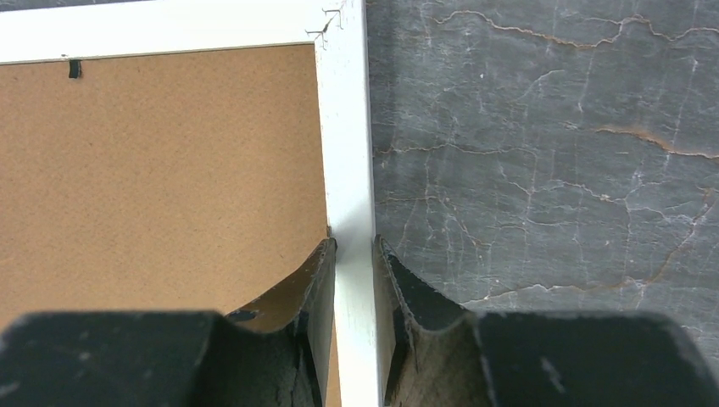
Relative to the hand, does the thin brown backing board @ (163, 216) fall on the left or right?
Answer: left
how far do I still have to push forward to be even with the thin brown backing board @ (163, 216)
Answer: 19 mm
